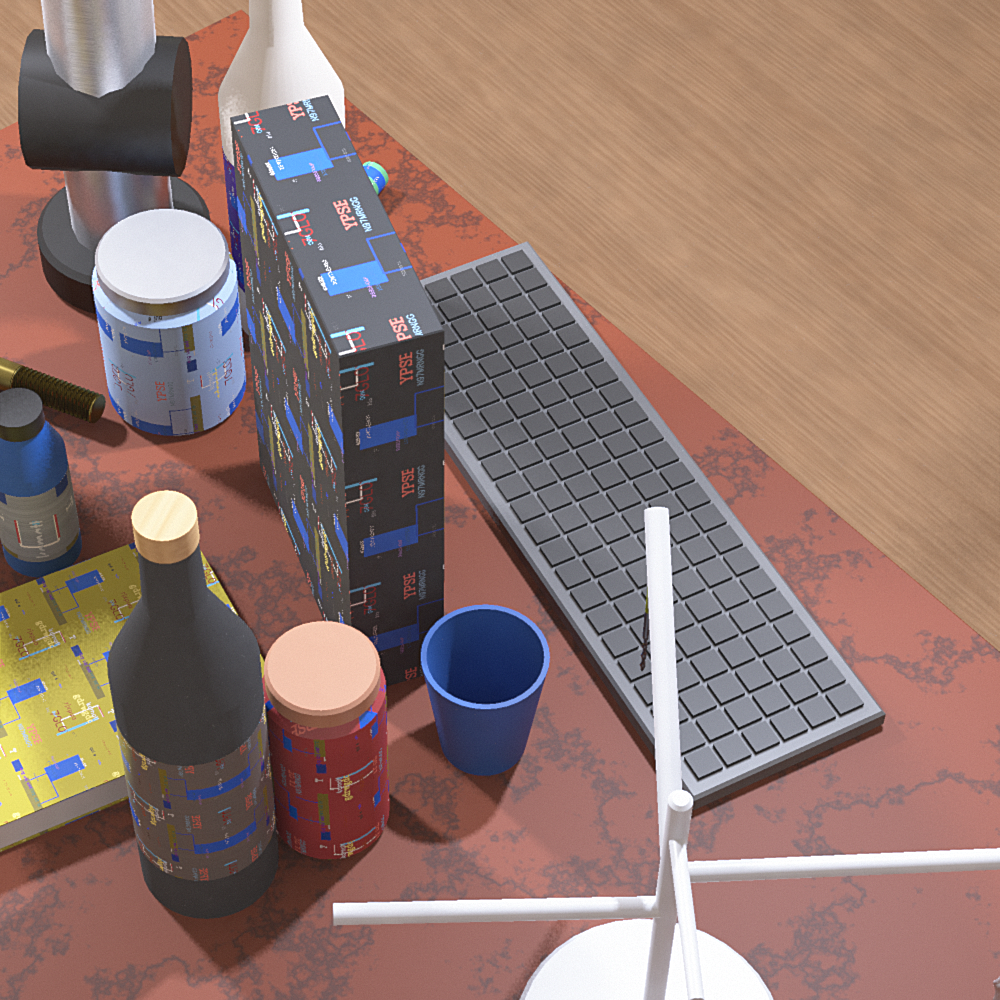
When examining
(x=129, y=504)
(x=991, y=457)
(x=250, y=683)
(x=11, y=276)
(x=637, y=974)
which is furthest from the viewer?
(x=991, y=457)

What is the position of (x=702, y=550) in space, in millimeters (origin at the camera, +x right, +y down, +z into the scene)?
(122, 30, 1521)

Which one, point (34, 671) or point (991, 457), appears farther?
point (991, 457)

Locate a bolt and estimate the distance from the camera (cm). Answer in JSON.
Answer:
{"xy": [53, 391], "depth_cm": 158.6}

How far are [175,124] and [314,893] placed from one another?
0.494m

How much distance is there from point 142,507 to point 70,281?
0.508 metres

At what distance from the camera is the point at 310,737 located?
1.301 metres

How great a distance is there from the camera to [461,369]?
1612mm

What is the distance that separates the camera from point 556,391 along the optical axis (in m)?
1.602

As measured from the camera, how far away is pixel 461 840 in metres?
1.408

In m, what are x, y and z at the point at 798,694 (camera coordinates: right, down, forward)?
(0.172, 0.112, 1.455)

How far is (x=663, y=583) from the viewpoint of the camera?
3.967 feet

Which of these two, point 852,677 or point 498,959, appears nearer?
point 498,959

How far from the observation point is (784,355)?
2686 mm

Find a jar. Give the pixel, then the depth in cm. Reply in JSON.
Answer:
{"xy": [169, 322], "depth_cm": 151.1}

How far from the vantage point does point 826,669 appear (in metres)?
1.466

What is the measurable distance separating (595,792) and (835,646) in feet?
0.587

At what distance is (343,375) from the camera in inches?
49.46

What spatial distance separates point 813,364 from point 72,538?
1317mm
